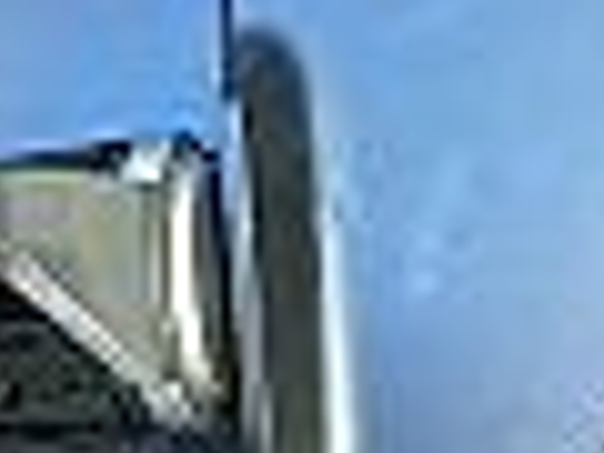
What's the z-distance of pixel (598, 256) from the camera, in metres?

It's about 0.402 m away.

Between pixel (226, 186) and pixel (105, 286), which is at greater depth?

Pixel (226, 186), I'd say.

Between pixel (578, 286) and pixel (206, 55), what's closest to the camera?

It's pixel (578, 286).

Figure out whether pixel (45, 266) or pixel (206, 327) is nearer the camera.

It's pixel (45, 266).

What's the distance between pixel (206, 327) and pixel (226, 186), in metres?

Close to 0.075 m.

